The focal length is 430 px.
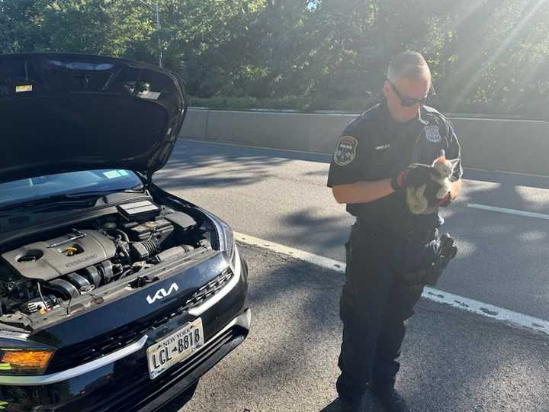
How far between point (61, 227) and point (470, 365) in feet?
8.72

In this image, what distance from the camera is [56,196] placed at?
9.45ft

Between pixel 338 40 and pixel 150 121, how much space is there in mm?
20652

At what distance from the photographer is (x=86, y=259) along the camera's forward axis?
2.32 meters

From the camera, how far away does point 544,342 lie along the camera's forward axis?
2.86 m

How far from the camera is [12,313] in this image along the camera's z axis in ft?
6.62

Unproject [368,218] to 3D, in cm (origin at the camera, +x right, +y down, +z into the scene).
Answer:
(48, 6, 215)

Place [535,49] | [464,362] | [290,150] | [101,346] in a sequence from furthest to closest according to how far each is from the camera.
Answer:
[535,49] > [290,150] > [464,362] > [101,346]

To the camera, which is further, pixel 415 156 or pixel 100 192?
pixel 100 192

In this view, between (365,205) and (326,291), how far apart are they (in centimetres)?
163

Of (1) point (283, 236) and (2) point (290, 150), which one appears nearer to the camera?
(1) point (283, 236)

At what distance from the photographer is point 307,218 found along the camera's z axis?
5.59 metres

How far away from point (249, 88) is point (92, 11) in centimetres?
1529

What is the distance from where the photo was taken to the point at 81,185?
3.15 meters

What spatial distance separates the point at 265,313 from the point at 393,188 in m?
1.68

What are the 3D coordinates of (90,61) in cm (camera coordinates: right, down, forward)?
(-108, -85, 250)

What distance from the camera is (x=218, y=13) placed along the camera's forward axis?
26453 millimetres

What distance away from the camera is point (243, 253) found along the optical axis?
4441 mm

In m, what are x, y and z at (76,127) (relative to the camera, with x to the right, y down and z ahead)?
(-1.31, -0.52, 2.83)

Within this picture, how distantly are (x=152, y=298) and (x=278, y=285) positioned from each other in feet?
5.97

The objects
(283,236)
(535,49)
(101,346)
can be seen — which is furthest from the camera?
(535,49)

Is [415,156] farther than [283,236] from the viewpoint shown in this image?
No

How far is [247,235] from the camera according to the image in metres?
4.98
